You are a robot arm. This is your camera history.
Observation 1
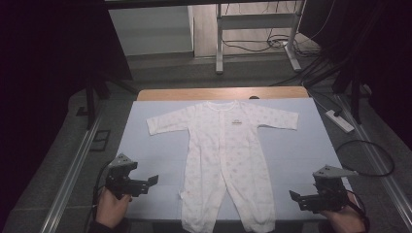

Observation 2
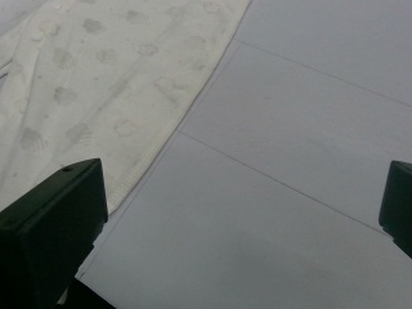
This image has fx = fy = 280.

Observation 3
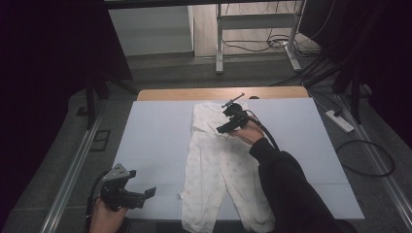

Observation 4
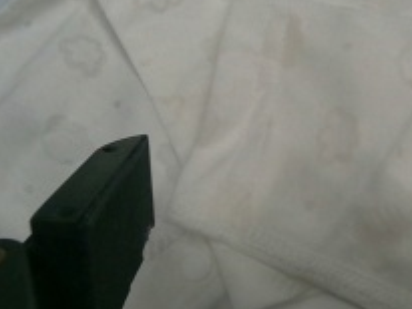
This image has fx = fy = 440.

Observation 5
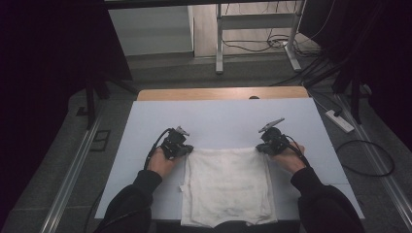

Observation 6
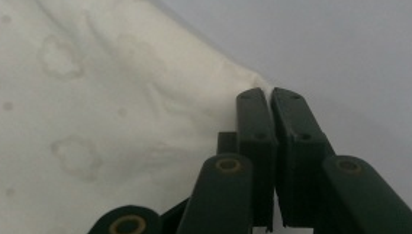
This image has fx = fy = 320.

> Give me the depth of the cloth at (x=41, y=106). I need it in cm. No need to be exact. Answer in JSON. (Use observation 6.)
{"result_cm": 10}
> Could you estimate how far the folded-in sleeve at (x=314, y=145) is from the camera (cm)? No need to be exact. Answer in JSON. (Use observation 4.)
{"result_cm": 13}
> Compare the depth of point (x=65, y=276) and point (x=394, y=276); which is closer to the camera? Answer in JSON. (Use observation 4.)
{"result": "point (x=65, y=276)"}
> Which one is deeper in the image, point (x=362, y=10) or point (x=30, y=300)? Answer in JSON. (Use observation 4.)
{"result": "point (x=362, y=10)"}
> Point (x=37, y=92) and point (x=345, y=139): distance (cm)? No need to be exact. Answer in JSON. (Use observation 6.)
{"result_cm": 10}
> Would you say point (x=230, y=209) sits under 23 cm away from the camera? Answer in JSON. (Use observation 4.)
{"result": true}
